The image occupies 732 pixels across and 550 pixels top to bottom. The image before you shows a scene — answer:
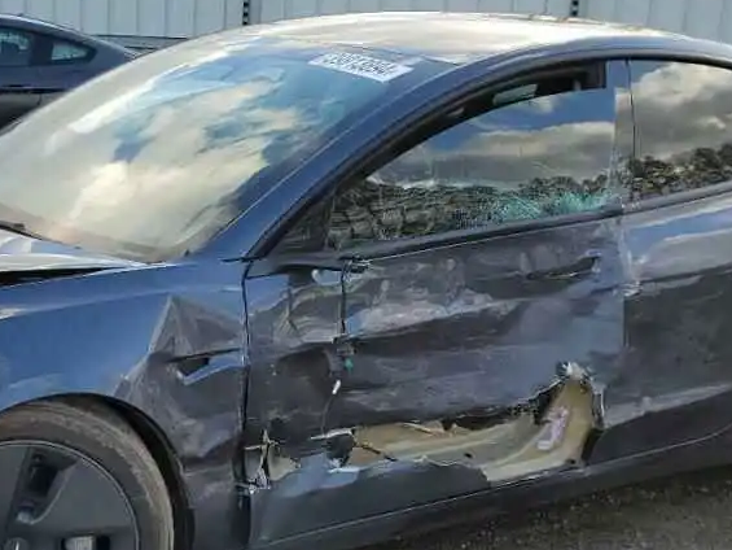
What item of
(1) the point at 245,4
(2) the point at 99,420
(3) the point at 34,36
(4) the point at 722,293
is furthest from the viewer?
(1) the point at 245,4

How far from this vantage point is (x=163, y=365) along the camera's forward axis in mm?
2781

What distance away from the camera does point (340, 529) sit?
3.16 meters

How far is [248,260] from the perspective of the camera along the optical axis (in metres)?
2.95

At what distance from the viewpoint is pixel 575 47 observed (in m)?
3.73

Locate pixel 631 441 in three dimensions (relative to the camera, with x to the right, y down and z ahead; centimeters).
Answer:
(76, 48, 375)

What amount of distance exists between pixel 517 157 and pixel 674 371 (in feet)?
2.68

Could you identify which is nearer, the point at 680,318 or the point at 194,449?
the point at 194,449

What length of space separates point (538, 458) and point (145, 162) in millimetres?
1363

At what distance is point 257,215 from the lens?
3.02 m

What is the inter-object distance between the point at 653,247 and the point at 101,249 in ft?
5.19

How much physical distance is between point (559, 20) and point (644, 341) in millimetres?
1181

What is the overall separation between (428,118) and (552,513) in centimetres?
147

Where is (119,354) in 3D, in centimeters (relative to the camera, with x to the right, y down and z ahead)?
(-54, 17, 272)

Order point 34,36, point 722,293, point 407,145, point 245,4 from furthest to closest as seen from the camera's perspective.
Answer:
point 245,4
point 34,36
point 722,293
point 407,145

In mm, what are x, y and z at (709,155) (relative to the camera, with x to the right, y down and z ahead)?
(1010, -352, 3970)

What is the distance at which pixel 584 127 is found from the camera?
3.68 metres

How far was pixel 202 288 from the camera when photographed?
287cm

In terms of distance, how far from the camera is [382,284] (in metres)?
3.12

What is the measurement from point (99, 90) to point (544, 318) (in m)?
1.61

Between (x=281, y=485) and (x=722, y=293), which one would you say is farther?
(x=722, y=293)

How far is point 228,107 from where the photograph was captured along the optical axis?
11.5ft
